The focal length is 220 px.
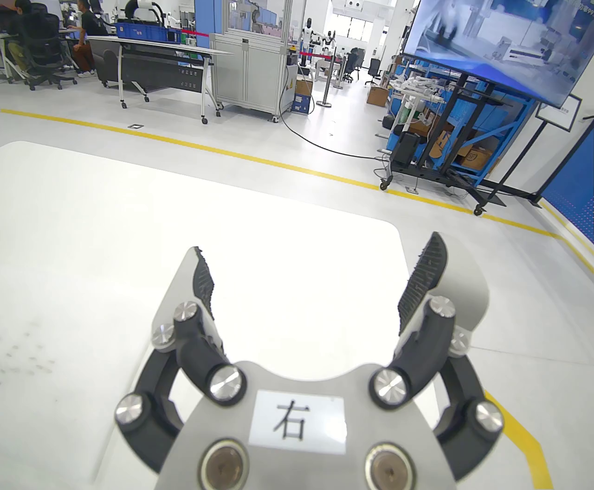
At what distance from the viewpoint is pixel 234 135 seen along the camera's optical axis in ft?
8.176

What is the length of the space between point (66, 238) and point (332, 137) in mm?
3133

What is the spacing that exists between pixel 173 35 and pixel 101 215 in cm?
309.8

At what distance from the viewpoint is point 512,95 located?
2.002 metres

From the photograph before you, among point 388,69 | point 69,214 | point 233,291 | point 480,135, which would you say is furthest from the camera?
point 388,69

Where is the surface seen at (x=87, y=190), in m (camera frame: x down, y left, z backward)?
(-0.076, 0.423, -0.409)

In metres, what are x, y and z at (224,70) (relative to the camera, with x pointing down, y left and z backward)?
(-2.042, 0.985, -2.769)

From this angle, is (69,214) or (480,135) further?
(480,135)

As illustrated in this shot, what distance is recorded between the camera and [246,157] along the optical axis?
85.87 inches

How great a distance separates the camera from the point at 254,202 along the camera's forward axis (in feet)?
1.536

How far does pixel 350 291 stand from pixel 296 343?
118mm

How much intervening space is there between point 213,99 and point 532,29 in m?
3.193

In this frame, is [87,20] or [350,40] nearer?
[87,20]

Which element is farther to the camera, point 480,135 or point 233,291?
point 480,135

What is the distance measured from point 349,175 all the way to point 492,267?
1.416 meters

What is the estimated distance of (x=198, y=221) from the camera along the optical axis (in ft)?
1.311

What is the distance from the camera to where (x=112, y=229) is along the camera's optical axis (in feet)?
1.148

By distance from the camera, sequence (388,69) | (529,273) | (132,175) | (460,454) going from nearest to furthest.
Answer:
1. (460,454)
2. (132,175)
3. (529,273)
4. (388,69)

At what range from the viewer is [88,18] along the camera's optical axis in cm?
272.7

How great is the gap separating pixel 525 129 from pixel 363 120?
2.426m

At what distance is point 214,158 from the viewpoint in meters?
2.043

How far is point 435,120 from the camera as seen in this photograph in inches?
102.43

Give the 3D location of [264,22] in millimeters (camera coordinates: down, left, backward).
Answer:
(-2639, 481, -2716)
